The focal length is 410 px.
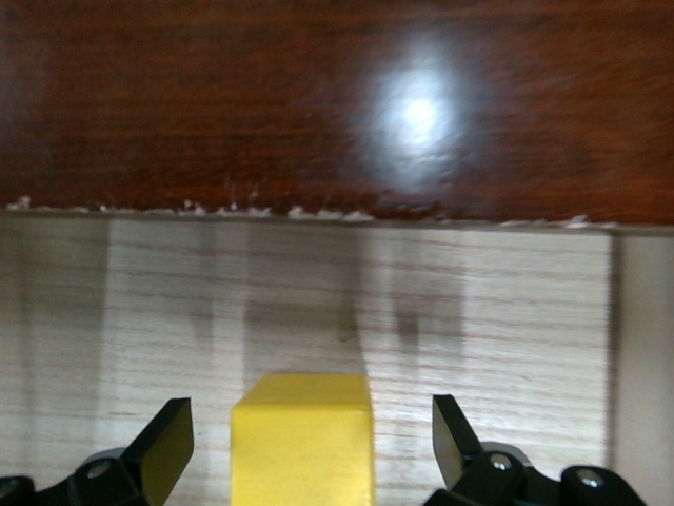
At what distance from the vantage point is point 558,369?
0.181m

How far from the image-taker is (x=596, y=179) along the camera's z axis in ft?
0.332

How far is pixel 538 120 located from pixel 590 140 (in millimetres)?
14

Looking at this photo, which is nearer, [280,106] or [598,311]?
[280,106]

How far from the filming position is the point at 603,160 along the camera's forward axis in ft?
0.334

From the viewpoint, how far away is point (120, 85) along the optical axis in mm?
107

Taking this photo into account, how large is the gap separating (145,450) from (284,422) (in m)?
0.043

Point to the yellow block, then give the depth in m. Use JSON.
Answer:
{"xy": [302, 438], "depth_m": 0.136}

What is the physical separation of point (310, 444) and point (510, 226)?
0.094 meters

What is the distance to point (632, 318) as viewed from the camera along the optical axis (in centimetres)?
17.7

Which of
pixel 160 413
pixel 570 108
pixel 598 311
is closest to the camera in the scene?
pixel 570 108

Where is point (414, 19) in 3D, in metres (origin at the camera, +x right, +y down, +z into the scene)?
(0.020, -0.062, 0.107)

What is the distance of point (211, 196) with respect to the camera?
10.4cm

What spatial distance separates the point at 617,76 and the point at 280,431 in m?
0.143

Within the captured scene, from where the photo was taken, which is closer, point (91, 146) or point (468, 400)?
point (91, 146)

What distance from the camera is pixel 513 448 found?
0.174 meters

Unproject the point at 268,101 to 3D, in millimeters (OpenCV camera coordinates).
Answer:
(-19, -40, 106)

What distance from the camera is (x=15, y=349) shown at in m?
0.192
